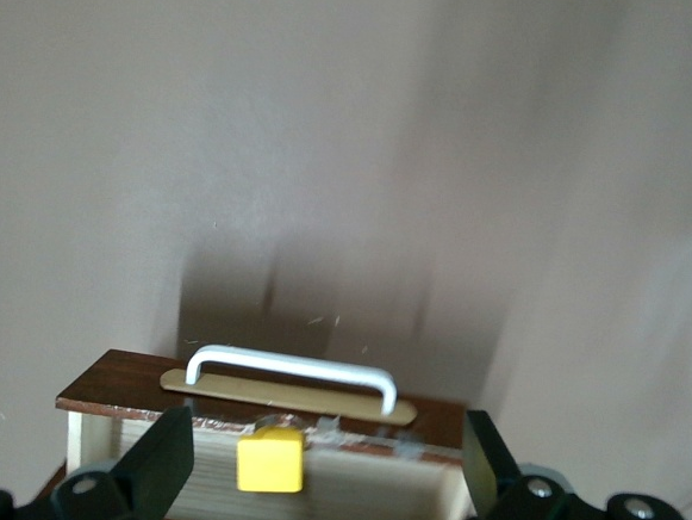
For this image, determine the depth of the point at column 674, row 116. It's roughly 44.3cm from the lens.
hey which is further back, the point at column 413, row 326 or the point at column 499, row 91 The farther one is the point at column 413, row 326.
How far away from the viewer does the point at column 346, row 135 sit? Somewhere near 45.5cm.
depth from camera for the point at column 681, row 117 Approximately 44.3cm.
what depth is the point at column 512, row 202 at I'd say 47.2cm.
